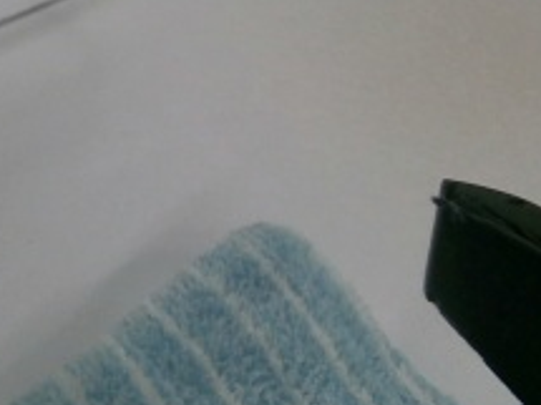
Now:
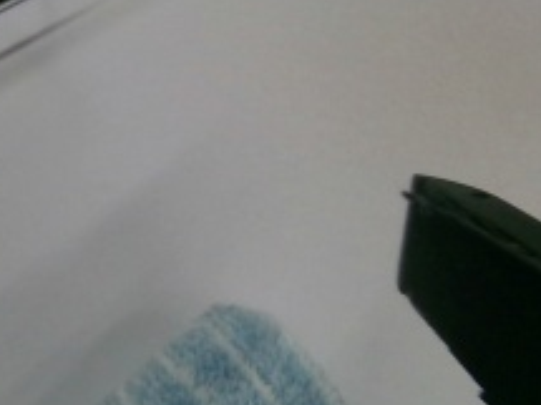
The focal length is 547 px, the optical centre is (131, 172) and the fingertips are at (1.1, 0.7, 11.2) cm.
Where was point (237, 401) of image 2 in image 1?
[268, 310]
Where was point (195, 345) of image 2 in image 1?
[224, 255]
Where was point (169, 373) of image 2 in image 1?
[198, 281]
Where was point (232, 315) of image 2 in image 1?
[261, 229]
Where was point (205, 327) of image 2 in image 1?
[234, 239]
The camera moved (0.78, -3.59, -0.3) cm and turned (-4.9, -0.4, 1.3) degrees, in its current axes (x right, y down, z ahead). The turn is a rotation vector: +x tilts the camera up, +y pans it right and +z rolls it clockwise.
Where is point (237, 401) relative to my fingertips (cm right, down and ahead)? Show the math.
Match in image 1: (268, 310)
Lens distortion: small
With the camera's turn undone = (268, 310) rotated by (4.9, 0.4, -1.3) degrees = (272, 258)
Parallax in y = 258 - 401 = -143 px
Pixels from centre = 258 - 172 = 86 px
Depth = (focal length * move down - pixels from centre * move ahead) / parallax = (547 * (-3.59) - 86 * (-0.3)) / (-143) = (-1963.73 - (-25.8)) / (-143) = -1937.93 / (-143) = 13.6 cm
Right of the camera = (x - centre x) * depth / focal length = (237 - 131) * 13.6 / 547 = 2.6 cm
Down from the camera = (y - centre y) * depth / focal length = (401 - 172) * 13.6 / 547 = 5.7 cm
Offset = (right, down, depth) - fingertips = (2.6, 5.7, 13.6) - (1.1, 0.7, 11.2) = (1.5, 5.0, 2.4) cm
Would the fingertips close on that exact spot? no
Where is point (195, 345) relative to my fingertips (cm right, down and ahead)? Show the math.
Match in image 1: (224, 255)
Lens distortion: small
With the camera's turn undone = (224, 255) rotated by (4.9, 0.4, -1.3) degrees = (228, 206)
Parallax in y = 206 - 345 = -139 px
Pixels from centre = 206 - 172 = 34 px
Depth = (focal length * move down - pixels from centre * move ahead) / parallax = (547 * (-3.59) - 34 * (-0.3)) / (-139) = (-1963.73 - (-10.2)) / (-139) = -1953.53 / (-139) = 14.1 cm
Right of the camera = (x - centre x) * depth / focal length = (195 - 131) * 14.1 / 547 = 1.6 cm
Down from the camera = (y - centre y) * depth / focal length = (345 - 172) * 14.1 / 547 = 4.5 cm
Offset = (right, down, depth) - fingertips = (1.6, 4.5, 14.1) - (1.1, 0.7, 11.2) = (0.5, 3.8, 2.9) cm
Would the fingertips close on that exact spot? no
